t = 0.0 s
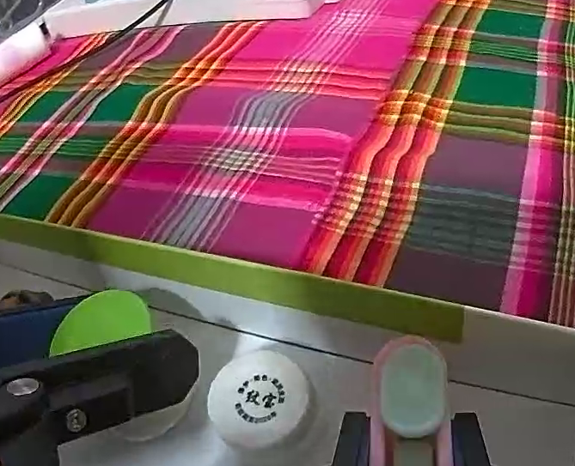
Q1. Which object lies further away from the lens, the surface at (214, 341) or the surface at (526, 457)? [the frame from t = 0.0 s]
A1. the surface at (214, 341)

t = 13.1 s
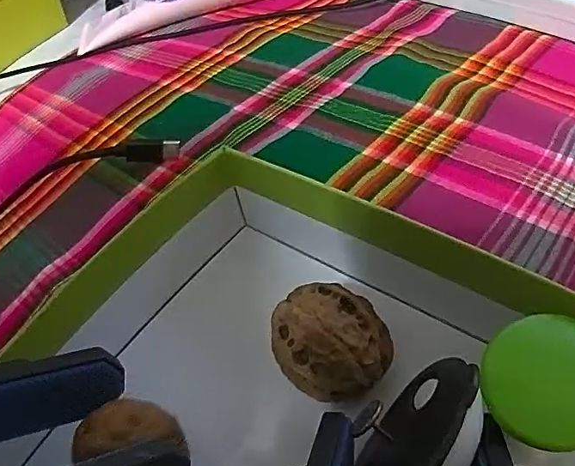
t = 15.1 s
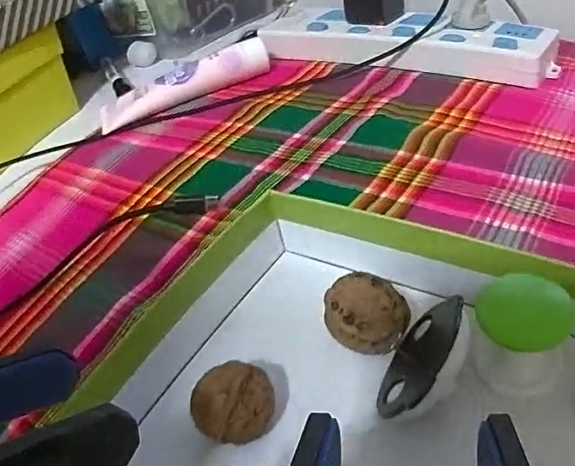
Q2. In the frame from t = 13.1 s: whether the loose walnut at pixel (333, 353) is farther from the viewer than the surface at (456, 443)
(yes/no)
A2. yes

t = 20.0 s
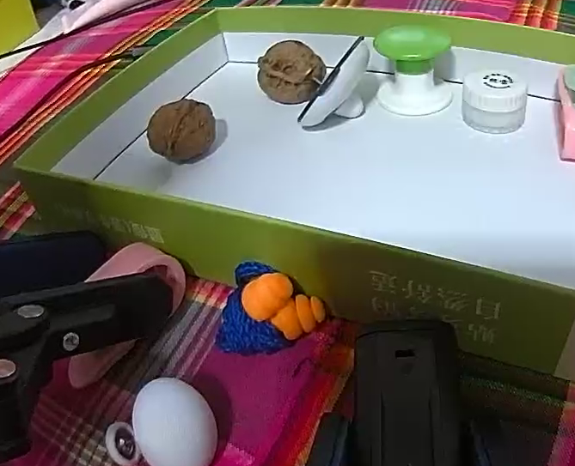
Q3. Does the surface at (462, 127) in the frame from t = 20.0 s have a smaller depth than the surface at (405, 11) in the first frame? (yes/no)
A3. yes

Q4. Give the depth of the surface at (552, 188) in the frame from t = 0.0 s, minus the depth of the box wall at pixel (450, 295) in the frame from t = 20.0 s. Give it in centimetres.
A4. 5.7 centimeters

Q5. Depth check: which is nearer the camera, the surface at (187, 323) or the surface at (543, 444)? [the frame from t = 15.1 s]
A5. the surface at (543, 444)

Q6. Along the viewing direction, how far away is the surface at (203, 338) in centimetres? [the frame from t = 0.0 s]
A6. around 16.0 centimeters

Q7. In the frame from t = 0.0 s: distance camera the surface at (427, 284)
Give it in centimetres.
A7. around 15.9 centimeters

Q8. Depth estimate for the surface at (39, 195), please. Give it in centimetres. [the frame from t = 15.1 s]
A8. around 36.6 centimeters

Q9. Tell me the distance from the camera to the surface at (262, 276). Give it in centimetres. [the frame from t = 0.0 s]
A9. around 13.2 centimeters

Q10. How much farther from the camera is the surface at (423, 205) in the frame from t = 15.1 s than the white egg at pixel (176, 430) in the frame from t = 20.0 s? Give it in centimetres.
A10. 14.2 centimeters

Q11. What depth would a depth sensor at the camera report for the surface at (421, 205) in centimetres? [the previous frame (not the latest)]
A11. around 25.6 centimeters

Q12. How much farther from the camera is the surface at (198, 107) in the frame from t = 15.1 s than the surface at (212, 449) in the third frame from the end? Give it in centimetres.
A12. 27.9 centimeters

